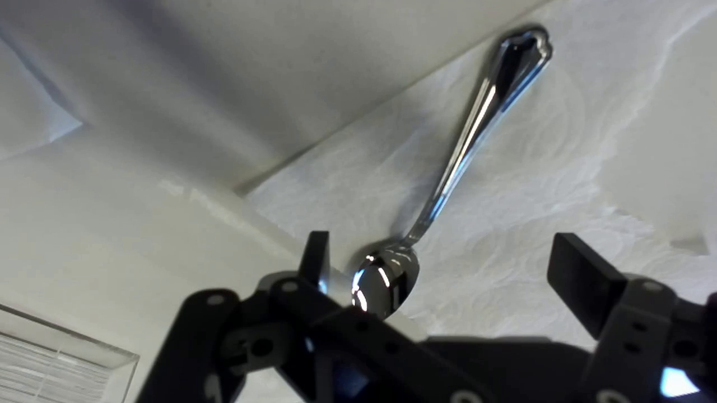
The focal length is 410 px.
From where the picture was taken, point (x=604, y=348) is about 3 in away.
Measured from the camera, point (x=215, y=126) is 6 in away.
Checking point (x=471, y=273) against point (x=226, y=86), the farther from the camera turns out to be point (x=471, y=273).
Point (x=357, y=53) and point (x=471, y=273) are 6 in apart.
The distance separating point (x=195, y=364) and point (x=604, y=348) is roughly 3 in.
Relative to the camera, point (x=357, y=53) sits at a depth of 6 in.
